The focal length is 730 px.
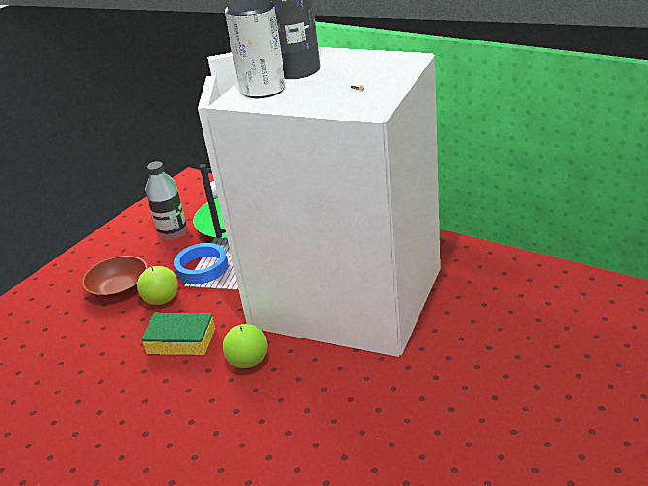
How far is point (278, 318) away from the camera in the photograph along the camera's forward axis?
121.4 centimetres

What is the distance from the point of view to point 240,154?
1.045m

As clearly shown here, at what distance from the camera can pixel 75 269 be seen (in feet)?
4.792

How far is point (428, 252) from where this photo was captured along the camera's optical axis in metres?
1.231

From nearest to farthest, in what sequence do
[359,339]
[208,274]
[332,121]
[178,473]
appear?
[332,121]
[178,473]
[359,339]
[208,274]

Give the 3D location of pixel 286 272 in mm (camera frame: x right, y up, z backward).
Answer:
(-57, -46, -1144)

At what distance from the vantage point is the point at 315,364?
1167 millimetres

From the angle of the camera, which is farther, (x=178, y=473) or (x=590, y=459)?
(x=178, y=473)

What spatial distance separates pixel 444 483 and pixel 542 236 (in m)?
0.861

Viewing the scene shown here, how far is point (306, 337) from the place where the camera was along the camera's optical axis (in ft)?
3.985

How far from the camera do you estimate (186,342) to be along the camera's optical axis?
3.948 feet

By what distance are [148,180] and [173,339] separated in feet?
1.269

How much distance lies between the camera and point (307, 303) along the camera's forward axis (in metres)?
1.166

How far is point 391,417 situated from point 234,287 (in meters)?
0.426

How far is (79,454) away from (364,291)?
471 millimetres

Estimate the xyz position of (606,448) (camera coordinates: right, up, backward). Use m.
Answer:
(0.379, -0.277, -0.968)

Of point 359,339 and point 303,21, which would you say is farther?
point 359,339
